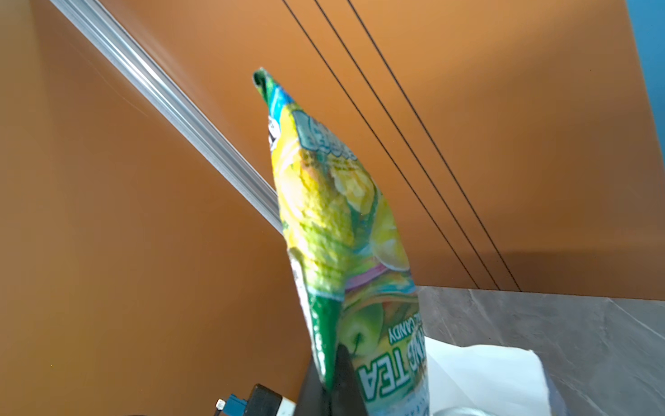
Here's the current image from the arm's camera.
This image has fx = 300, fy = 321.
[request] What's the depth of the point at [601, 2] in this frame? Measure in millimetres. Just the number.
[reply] 238
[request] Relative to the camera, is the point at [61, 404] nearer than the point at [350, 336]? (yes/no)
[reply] no
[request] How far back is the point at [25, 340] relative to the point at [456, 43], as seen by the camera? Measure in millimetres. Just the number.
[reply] 129
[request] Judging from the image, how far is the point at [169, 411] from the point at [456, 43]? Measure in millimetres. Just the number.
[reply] 677
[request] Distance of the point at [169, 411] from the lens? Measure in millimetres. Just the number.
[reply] 544
